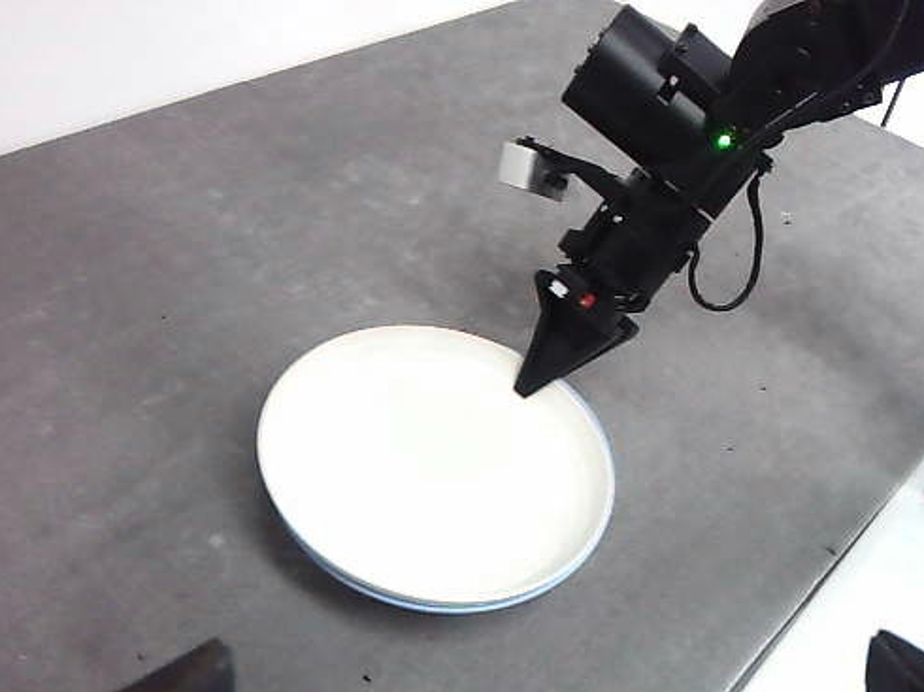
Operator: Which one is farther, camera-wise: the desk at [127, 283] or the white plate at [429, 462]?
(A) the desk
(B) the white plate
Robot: A
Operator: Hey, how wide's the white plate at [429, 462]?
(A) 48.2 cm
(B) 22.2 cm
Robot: B
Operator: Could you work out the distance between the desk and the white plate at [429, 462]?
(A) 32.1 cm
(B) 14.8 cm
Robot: A
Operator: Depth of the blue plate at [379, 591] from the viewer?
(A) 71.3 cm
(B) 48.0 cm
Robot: B
